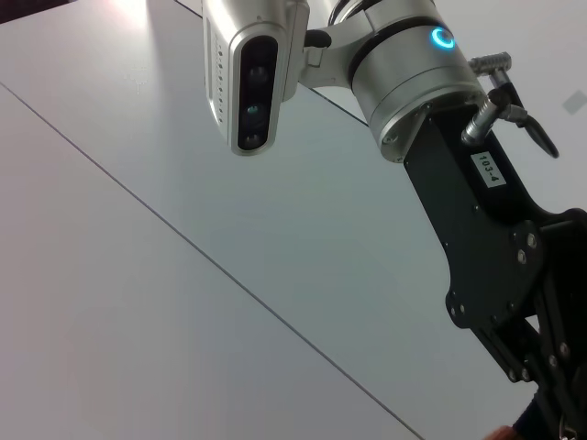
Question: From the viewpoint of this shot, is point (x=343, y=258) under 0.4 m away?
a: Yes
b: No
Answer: b

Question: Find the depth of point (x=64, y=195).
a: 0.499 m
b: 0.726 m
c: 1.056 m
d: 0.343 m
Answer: b

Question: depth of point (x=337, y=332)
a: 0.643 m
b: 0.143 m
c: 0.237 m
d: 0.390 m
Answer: a

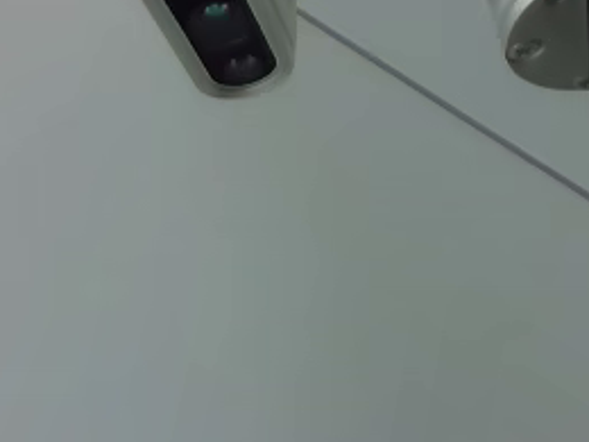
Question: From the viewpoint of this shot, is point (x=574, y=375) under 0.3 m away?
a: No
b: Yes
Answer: a

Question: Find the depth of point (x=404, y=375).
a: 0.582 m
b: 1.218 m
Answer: a

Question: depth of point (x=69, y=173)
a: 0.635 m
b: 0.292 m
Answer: a

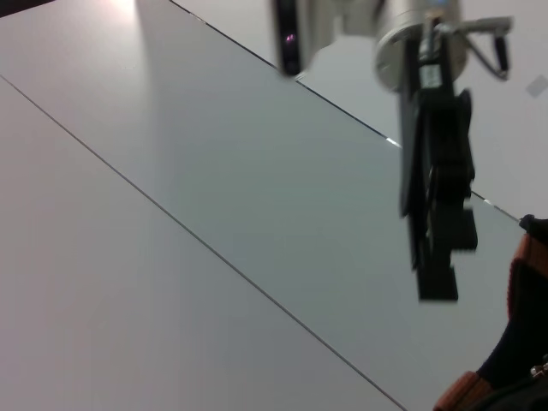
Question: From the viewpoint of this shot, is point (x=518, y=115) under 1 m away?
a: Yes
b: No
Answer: a

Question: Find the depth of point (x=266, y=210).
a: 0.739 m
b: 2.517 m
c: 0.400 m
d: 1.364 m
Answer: a

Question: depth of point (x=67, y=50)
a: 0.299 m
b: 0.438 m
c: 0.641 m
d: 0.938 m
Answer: d

